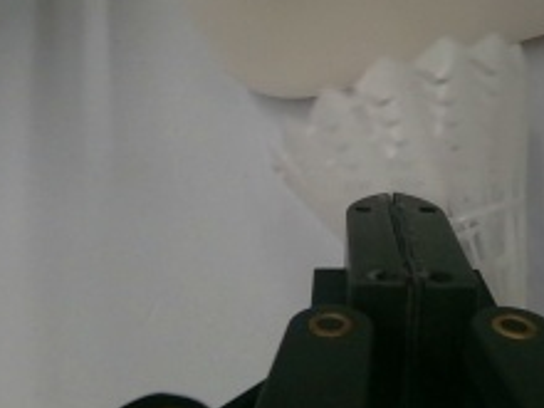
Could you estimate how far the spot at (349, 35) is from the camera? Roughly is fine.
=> Close to 15 centimeters.
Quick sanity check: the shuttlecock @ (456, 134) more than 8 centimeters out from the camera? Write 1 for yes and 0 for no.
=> 1
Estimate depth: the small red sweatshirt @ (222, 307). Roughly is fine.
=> This photo doesn't show any small red sweatshirt.
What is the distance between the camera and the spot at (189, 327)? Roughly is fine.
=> Maybe 15 centimeters.
